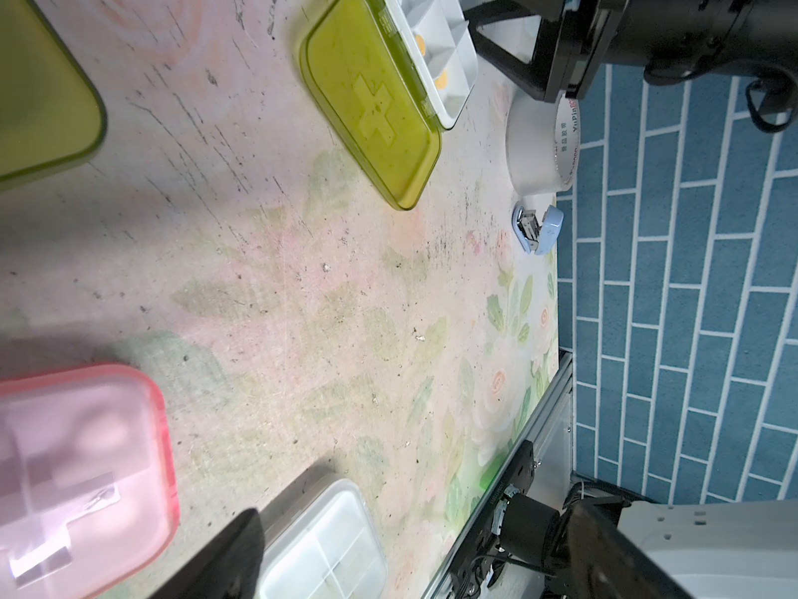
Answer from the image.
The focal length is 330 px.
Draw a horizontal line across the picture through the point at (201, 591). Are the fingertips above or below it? above
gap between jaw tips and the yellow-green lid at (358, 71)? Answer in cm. 20.3
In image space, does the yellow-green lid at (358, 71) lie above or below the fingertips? above
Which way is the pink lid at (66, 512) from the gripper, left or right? left
